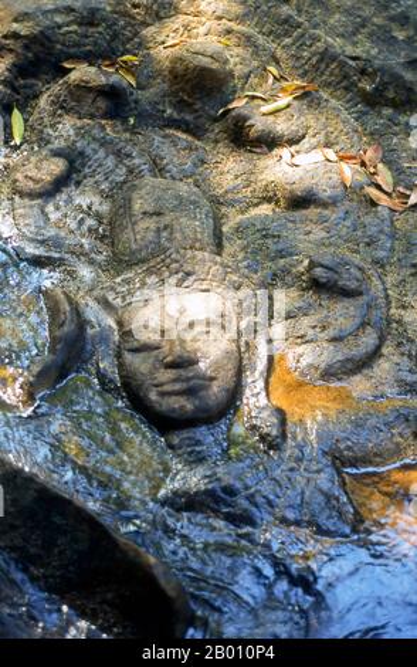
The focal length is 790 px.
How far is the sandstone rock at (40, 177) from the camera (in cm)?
435.5
